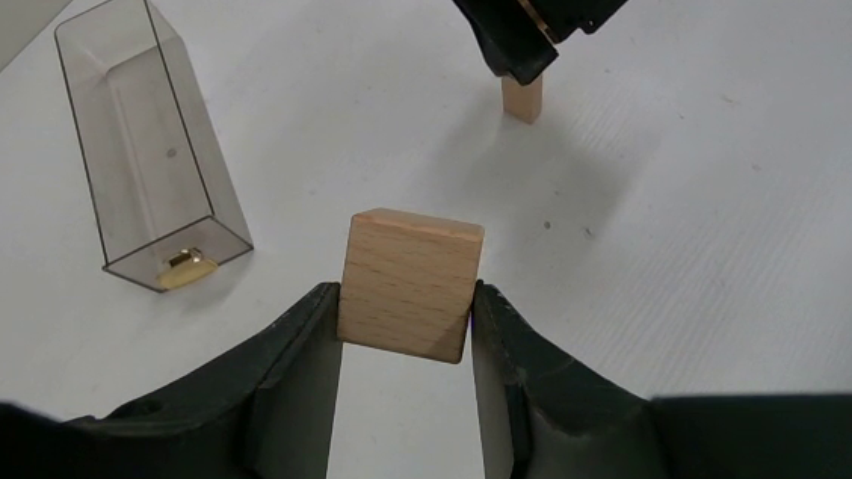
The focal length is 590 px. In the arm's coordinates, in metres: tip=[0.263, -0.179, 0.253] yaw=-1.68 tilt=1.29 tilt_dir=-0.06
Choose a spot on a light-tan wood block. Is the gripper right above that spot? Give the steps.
Light-tan wood block: pixel (521, 98)
Spot straight below the gripper: (404, 296)
Offset right in the picture ~ 0.037 m
Offset up in the picture ~ 0.199 m
Picture right, in the arm's axes = (cos(yaw), sin(yaw)) = (cos(-1.68), sin(-1.68)) = (-0.109, -0.994)
Picture up, in the arm's axes = (-sin(yaw), cos(yaw)) = (0.994, -0.109)
Move = offset right * picture right + offset up * picture up = 0.037 * (-0.109, -0.994) + 0.199 * (0.994, -0.109) = (0.194, -0.058) m
Target = tip + move = (0.263, -0.179) + (0.194, -0.058) = (0.457, -0.237) m
Distance to move = sqrt(0.194**2 + (-0.058)**2) = 0.202 m
Lined up (within 0.02 m)? 0.202 >= 0.02, so no
